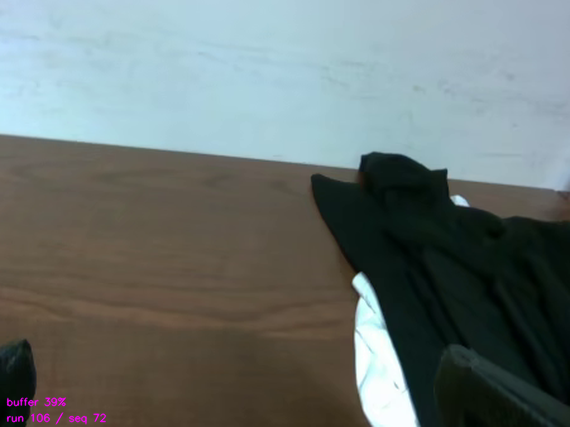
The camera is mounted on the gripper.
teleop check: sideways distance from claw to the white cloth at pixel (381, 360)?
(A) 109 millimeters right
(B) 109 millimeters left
A
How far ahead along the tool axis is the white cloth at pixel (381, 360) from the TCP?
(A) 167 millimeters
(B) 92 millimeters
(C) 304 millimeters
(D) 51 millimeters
A
